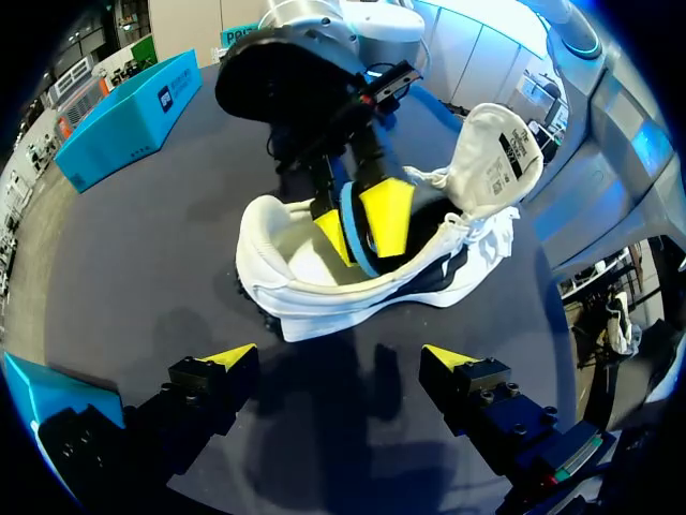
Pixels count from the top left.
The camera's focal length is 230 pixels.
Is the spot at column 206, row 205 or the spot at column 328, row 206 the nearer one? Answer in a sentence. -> Looking at the spot at column 206, row 205 and the spot at column 328, row 206, the camera sits closer to the spot at column 328, row 206.
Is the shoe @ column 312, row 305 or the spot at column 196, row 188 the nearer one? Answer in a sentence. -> Looking at the shoe @ column 312, row 305 and the spot at column 196, row 188, the camera sits closer to the shoe @ column 312, row 305.
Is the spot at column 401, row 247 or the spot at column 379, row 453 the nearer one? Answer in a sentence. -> Looking at the spot at column 401, row 247 and the spot at column 379, row 453, the camera sits closer to the spot at column 401, row 247.
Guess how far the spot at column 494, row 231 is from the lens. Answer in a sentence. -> The distance between the lens and the spot at column 494, row 231 is 16.2 cm.
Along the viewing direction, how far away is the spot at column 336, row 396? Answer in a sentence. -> The spot at column 336, row 396 sits 17.3 cm from the camera.
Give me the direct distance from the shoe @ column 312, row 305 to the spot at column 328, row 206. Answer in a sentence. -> Going straight from the shoe @ column 312, row 305 to the spot at column 328, row 206 covers 6.0 cm.
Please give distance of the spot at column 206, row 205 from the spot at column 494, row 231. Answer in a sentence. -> The actual distance between the spot at column 206, row 205 and the spot at column 494, row 231 is close to 31.5 cm.
